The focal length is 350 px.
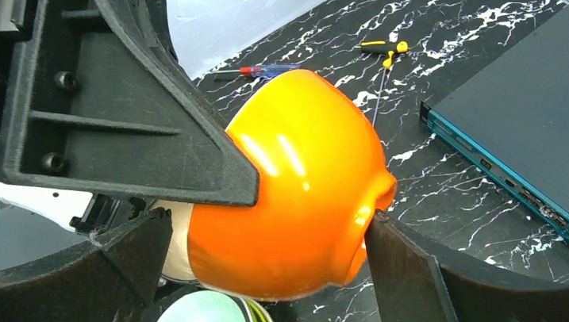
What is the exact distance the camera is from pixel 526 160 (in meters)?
0.409

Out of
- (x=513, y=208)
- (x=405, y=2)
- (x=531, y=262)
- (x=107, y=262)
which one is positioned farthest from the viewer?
(x=405, y=2)

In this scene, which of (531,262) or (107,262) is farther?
(531,262)

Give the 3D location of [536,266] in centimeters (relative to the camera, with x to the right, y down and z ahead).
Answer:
(29.2, 12.1, 39.0)

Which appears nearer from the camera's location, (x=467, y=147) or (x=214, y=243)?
(x=214, y=243)

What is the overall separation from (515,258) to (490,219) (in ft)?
0.175

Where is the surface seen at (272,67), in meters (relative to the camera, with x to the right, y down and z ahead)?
(-0.022, -0.174, 0.647)

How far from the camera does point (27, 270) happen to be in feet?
0.258

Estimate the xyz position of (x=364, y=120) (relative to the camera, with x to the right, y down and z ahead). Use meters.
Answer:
(0.035, -0.018, 0.150)

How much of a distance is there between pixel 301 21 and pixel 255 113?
634mm

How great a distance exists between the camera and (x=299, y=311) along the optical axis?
1.435 ft

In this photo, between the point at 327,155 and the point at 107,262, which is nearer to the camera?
the point at 107,262

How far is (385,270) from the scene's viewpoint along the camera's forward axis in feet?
0.384

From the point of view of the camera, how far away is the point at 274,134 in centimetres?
12.4

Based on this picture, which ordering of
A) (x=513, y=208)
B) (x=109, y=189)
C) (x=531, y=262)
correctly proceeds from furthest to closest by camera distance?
(x=513, y=208), (x=531, y=262), (x=109, y=189)

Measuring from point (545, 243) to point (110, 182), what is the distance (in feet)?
1.546

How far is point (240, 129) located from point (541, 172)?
41.9 centimetres

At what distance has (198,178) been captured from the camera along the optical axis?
0.381ft

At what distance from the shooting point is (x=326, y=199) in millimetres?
122

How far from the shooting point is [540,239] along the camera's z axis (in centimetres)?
40.2

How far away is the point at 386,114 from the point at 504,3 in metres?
0.286

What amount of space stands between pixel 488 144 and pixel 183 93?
42.6cm

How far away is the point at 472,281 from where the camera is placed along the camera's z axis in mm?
68
